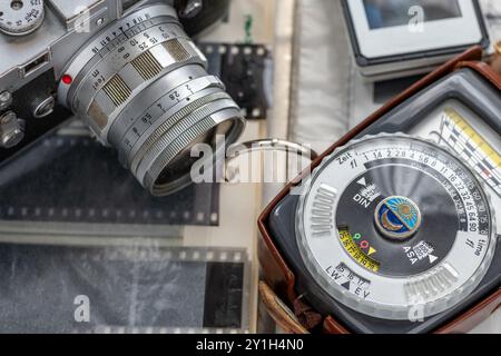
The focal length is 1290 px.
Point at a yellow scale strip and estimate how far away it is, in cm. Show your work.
Position in the image: (357, 251)
Opposite edges: (340, 230), (376, 270)
Size in the image = √((376 - 340)² + (270 - 230)²) = 54 px
Actual size ≈ 1.4 cm
Depth = focal length × actual size / size in the image = 1290 × 1.4 / 54 = 33.4 cm
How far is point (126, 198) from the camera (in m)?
0.377
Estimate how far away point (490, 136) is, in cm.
34.8
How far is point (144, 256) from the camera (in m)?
0.372
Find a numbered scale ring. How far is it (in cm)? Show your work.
Position in the image: (394, 228)
Opposite edges: (301, 197), (490, 257)
Size in the image = √((490 - 301)² + (257 - 197)²) = 198 px
Actual size ≈ 5.1 cm
Depth = focal length × actual size / size in the image = 1290 × 5.1 / 198 = 33.2 cm
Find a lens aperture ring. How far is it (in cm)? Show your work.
Position in the image: (179, 130)
Opposite edges: (130, 167), (228, 96)
Size in the image = √((228 - 130)² + (167 - 96)²) = 121 px
Actual size ≈ 3.2 cm
Depth = focal length × actual size / size in the image = 1290 × 3.2 / 121 = 34.1 cm
